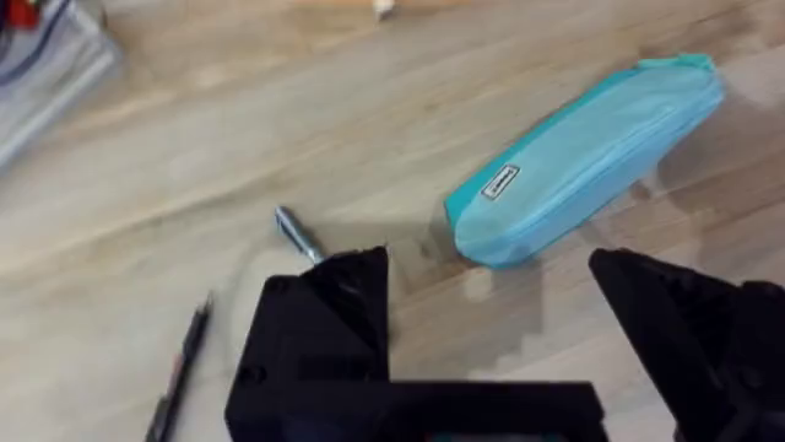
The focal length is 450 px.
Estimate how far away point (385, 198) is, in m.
0.389
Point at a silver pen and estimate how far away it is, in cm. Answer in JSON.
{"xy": [298, 233], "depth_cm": 37.5}
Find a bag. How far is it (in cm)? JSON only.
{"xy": [583, 160], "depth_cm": 30.2}
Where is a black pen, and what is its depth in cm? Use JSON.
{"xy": [178, 376], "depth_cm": 36.0}
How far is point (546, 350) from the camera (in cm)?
38.2
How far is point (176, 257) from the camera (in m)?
0.377
